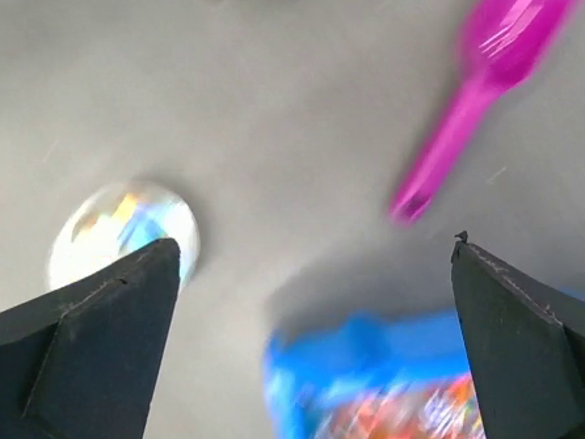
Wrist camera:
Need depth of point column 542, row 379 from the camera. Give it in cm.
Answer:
~8.7 cm
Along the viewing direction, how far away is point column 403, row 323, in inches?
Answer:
~15.6 in
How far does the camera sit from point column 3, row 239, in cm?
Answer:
~38.5 cm
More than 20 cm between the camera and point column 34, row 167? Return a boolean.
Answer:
true
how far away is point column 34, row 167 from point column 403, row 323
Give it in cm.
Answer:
~29.6 cm
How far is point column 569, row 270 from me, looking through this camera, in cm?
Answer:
~39.7 cm
